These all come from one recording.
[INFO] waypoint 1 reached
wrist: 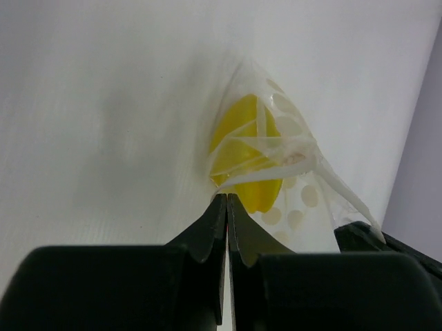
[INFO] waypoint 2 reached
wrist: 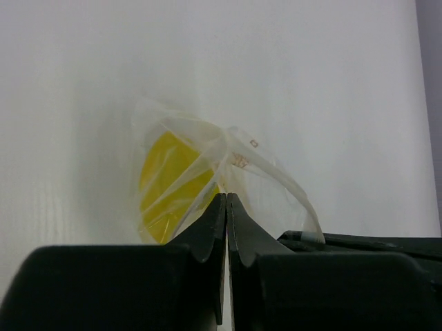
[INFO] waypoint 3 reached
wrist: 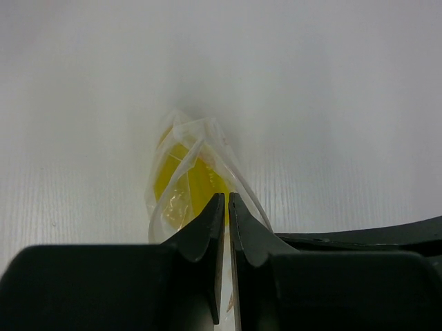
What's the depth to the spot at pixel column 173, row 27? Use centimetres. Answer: around 26.3 cm
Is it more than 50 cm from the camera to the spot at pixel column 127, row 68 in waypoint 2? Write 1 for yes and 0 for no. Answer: 0
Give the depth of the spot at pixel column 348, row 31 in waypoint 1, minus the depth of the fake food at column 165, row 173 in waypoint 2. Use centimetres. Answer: 12.5 cm
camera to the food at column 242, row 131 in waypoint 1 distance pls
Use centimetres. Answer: around 21.9 cm
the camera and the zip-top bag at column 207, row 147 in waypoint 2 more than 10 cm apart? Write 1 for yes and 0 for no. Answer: 1
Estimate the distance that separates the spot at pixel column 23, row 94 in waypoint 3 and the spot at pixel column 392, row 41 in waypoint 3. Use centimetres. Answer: around 37.9 cm
